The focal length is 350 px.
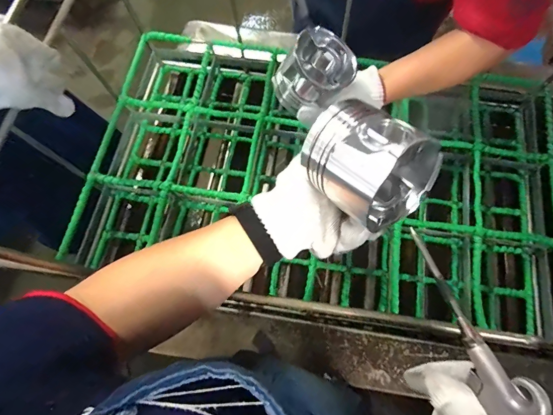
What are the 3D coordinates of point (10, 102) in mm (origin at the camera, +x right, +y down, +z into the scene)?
(-301, -120, 417)

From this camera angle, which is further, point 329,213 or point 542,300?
point 542,300

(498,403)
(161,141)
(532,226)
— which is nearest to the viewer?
(498,403)

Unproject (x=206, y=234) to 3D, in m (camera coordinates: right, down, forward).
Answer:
(-0.067, 0.026, 0.348)

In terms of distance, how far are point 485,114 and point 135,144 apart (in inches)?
28.93

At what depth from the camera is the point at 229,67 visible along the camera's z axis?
759mm

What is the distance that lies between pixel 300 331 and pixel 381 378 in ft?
0.48

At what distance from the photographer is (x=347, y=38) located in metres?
0.61

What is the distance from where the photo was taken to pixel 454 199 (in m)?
0.65

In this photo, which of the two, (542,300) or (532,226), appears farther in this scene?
(532,226)

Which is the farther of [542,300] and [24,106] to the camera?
[542,300]

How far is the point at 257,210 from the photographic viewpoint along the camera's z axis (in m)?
0.34

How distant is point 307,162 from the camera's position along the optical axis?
31.4 cm

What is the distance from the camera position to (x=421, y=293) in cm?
60.2

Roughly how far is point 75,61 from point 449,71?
66.75 inches

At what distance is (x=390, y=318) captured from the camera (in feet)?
1.18

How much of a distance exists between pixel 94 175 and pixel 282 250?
419 millimetres

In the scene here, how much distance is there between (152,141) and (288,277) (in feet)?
1.35

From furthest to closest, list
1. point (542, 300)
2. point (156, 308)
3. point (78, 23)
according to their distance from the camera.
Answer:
point (78, 23) → point (542, 300) → point (156, 308)

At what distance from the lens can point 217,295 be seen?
0.34m

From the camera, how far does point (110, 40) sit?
1.69 meters

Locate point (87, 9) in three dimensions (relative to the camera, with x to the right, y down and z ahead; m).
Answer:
(-0.810, -0.853, 1.536)

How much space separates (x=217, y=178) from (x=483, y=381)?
561 mm
